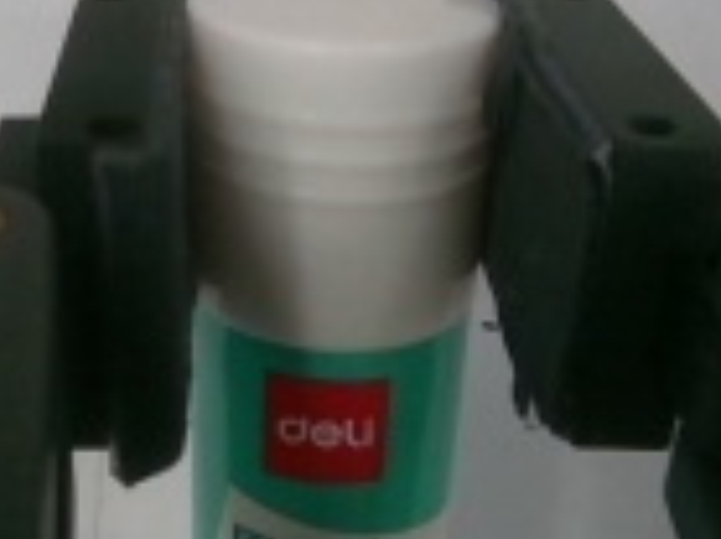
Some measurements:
**Seen from the camera, which is farther off, the glue stick at <329, 323> or the surface at <44, 220>?**
The glue stick at <329, 323>.

**between the surface at <666, 137> and the surface at <251, 365> which is further from camera**
The surface at <251, 365>.

**From where this photo was taken, how far away is the surface at <319, 158> (cm)?**
9.4 cm.

**Length of the straight line joining the surface at <319, 158> and the glue stick at <329, 323> (cm)?**
1.5 cm.

**Tell me the distance from the viewpoint to the surface at <609, 313>. Report lengths in cm.**
8.6 cm.

**How far is the surface at <251, 365> to the surface at <44, 220> (cm)?**
3.1 cm.

**Where along the depth axis is the surface at <142, 303>, counting from the camera (cm)?**
8.0 cm.

